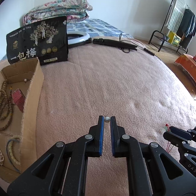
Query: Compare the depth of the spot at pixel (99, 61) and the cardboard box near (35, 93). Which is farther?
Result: spot at pixel (99, 61)
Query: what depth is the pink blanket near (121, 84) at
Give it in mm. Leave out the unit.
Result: 236
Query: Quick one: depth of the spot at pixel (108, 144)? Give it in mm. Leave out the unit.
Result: 150
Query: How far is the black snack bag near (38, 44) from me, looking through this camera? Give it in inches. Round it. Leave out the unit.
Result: 8
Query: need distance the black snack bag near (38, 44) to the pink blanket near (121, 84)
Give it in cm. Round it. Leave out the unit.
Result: 28
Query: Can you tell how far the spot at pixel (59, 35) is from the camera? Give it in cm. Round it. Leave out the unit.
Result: 21
